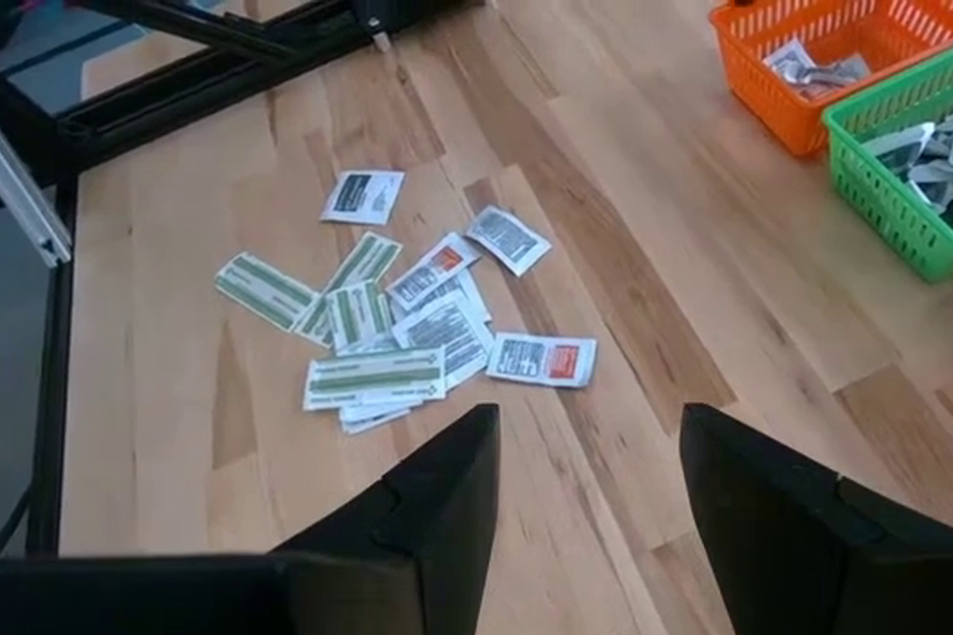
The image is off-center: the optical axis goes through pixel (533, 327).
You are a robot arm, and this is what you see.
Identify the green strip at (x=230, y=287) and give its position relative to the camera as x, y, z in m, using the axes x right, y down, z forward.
(-0.230, -0.028, 0.426)
